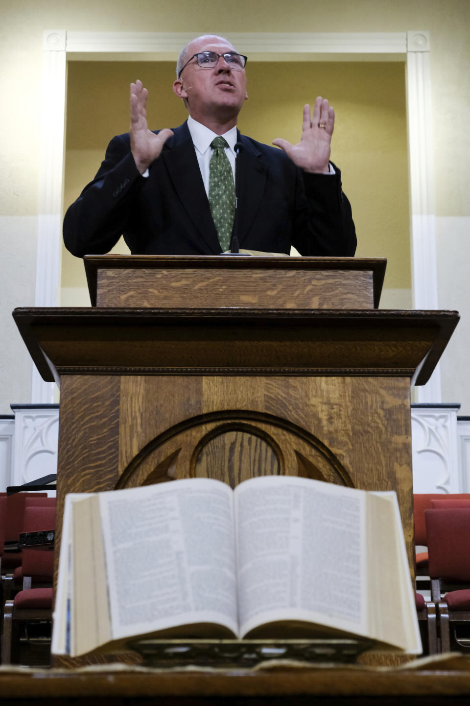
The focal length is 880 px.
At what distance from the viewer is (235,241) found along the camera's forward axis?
5.54ft

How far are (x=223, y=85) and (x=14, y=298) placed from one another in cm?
571

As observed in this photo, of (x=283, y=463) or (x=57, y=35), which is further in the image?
(x=57, y=35)

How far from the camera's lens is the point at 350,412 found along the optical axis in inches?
52.4

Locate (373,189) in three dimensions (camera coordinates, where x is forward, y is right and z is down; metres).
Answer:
(10.26, 1.61, -1.89)

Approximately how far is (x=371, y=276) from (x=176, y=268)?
33 centimetres

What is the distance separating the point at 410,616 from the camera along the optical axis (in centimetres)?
91

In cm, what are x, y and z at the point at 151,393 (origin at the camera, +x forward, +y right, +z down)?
(134, -13, 6)

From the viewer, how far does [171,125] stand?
10406 millimetres

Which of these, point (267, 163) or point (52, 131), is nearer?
point (267, 163)

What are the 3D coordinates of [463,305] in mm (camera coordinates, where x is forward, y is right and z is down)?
(7527, 1950, -407)

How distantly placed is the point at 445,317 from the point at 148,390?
0.47 meters

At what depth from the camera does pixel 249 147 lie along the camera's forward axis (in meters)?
2.09

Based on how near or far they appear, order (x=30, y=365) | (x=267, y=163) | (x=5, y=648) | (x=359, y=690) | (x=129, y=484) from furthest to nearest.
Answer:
(x=30, y=365)
(x=5, y=648)
(x=267, y=163)
(x=129, y=484)
(x=359, y=690)

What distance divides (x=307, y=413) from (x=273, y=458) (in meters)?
0.09

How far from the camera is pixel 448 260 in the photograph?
25.1 ft

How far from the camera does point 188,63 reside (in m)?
2.28

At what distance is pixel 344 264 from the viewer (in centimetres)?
147

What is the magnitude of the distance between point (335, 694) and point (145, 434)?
70cm

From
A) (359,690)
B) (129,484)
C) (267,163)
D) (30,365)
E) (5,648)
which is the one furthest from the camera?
(30,365)

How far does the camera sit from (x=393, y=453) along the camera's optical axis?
131cm

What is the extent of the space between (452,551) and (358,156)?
6950 millimetres

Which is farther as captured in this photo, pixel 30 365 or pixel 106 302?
pixel 30 365
